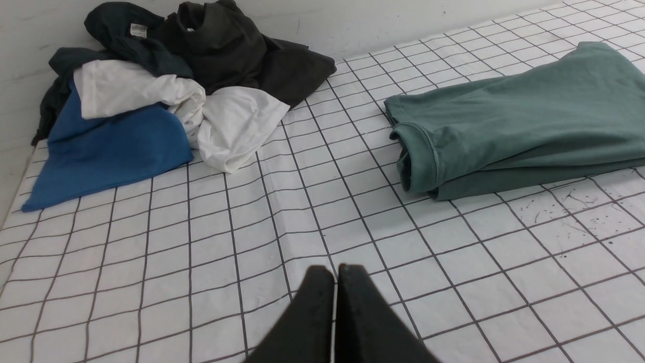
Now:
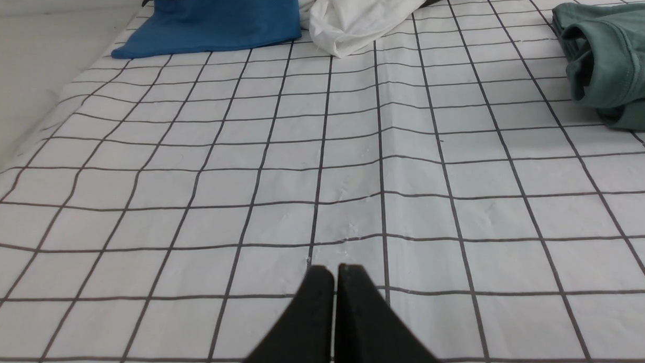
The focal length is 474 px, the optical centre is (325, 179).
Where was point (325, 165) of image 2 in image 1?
[242, 278]
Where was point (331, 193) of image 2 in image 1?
[251, 301]
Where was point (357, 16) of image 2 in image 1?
[237, 134]
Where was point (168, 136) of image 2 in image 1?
[101, 282]
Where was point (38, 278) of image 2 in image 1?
out of view
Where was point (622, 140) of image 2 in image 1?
[444, 208]
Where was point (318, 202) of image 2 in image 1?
[243, 312]
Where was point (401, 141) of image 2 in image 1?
[295, 244]
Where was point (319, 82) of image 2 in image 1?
[219, 200]
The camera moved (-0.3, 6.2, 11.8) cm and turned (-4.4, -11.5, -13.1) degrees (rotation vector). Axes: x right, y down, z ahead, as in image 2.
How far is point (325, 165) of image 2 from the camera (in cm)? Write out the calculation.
Match in image 1: (242, 278)
Lens distortion: small
With the camera's turn undone = (242, 278) rotated by (4.4, 11.5, 13.1) degrees = (322, 229)
Shift in y = 229 − 165 = 64 px
Pixels from centre = 229 − 179 = 50 px
Depth = (focal length × move down − pixels from centre × move ahead) ÷ shift = (474 × 6.2 − 50 × 11.8) ÷ 64 = (2938.8 − 590) ÷ 64 = 2348.8 ÷ 64 = 36.7 cm
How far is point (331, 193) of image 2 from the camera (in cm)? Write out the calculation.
Match in image 1: (251, 301)
Lens distortion: small
With the camera's turn undone = (251, 301) rotated by (4.4, 11.5, 13.1) degrees = (326, 253)
Shift in y = 253 − 193 = 60 px
Pixels from centre = 253 − 179 = 74 px
Depth = (focal length × move down − pixels from centre × move ahead) ÷ shift = (474 × 6.2 − 74 × 11.8) ÷ 60 = (2938.8 − 873.2) ÷ 60 = 2065.6 ÷ 60 = 34.4 cm
